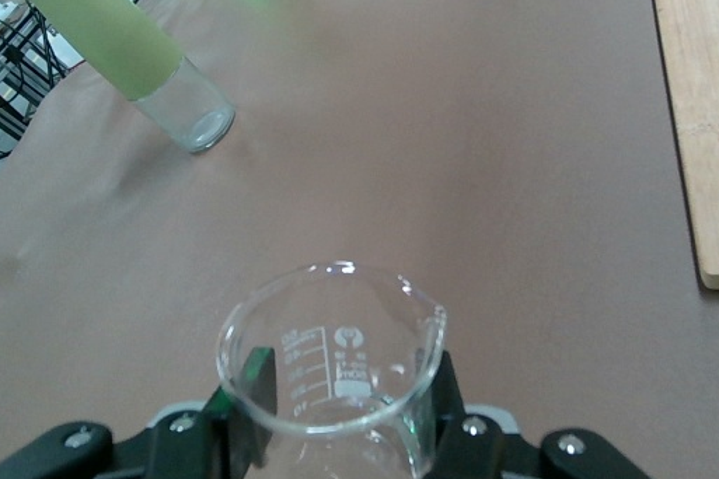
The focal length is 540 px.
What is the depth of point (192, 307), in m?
0.434
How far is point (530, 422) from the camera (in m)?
0.270
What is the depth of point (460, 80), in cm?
44.9
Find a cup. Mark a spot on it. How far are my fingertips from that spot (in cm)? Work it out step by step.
Where the fingertips would meet: pixel (349, 379), depth ≈ 16.4 cm
Cup: pixel (351, 332), depth ≈ 20.1 cm
Forward = object depth − fingertip depth = 20.1 − 16.4 = 3.7 cm
Right of the fingertips ≈ -0.2 cm
Down from the fingertips ≈ -0.4 cm
Total distance = √(forward² + right² + down²) = √(3.7² + (-0.2)² + (-0.4)²) = 3.7 cm
